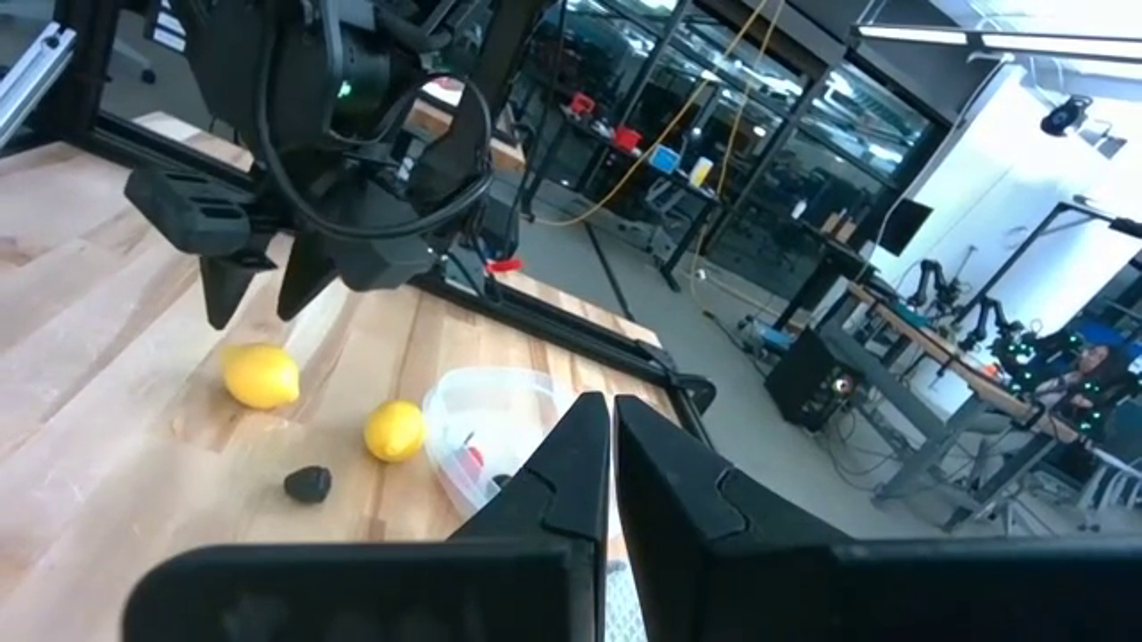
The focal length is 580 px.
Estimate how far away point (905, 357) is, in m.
3.575
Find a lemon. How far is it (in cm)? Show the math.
Pixel: (259, 366)
Endpoints: (260, 345), (260, 409)
Size in the image = 409 - 345 = 64 px
Physical size ≈ 4.4 cm
Distance = focal length * physical size / size in the image = 580 * 4.4 / 64 = 39.9 cm
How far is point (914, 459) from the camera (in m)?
3.232
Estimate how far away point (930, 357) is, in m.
3.211
